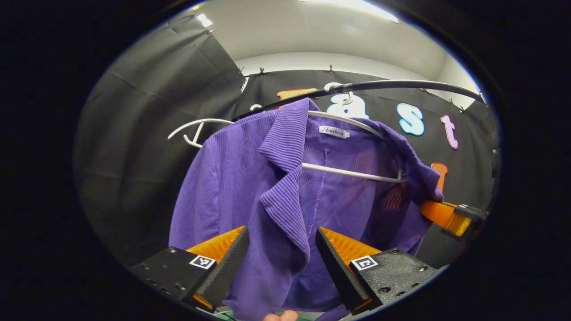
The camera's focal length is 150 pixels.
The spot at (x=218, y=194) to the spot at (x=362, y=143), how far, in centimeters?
25.0 centimeters

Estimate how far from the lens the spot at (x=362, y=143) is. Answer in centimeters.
The depth is 22.3 centimeters.

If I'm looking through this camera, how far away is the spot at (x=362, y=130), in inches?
8.7 inches from the camera.

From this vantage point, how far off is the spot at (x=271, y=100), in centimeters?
Roughly 87.0 centimeters from the viewpoint.

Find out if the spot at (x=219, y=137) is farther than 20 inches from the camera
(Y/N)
N

